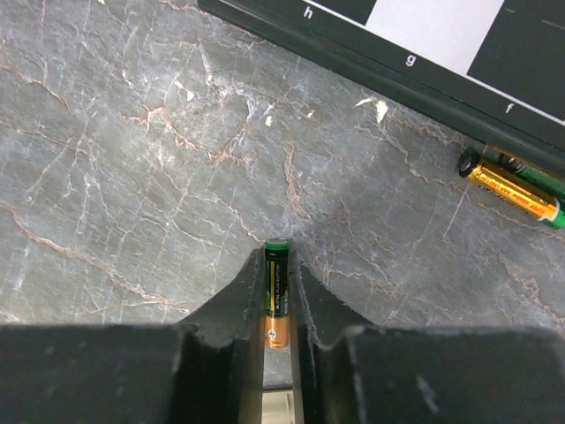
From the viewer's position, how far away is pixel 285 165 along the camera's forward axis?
0.483 ft

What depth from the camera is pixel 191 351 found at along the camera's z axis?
4.0 cm

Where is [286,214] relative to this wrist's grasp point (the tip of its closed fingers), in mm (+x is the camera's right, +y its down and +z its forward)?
(4, -16, 1)

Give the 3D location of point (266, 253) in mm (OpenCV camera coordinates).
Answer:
(-6, 16, 149)

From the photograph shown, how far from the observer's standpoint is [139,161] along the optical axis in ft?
0.489

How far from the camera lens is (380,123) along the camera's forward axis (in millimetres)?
144

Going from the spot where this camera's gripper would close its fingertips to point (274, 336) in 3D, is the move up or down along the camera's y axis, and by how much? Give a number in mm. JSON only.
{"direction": "down", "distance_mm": 33}

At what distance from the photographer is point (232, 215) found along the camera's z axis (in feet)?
0.497

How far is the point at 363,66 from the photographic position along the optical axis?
0.395ft

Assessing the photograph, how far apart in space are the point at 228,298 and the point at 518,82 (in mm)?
111

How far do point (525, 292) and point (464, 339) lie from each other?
145 mm

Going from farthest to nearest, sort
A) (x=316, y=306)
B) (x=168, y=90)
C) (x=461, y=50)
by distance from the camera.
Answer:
(x=168, y=90), (x=461, y=50), (x=316, y=306)

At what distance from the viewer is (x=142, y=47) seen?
0.142 meters

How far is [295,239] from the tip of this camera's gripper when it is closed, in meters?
0.010

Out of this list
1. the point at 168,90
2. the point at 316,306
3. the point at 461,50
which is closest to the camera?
the point at 316,306

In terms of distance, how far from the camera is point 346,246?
15.2 cm

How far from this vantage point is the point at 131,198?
5.96 inches

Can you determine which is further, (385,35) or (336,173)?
(336,173)

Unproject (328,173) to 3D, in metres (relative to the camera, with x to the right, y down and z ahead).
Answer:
(0.018, -0.015, 0.147)

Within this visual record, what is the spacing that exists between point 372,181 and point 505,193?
0.156ft

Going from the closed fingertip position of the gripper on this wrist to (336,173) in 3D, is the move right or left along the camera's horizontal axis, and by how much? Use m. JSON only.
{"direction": "right", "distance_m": 0.023}

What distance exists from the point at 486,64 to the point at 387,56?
0.031m

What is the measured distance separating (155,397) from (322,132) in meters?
0.125

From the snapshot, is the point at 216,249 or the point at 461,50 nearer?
the point at 461,50

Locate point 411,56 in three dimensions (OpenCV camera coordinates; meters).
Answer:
(0.041, -0.049, 0.120)

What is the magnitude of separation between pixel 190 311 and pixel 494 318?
0.411 ft
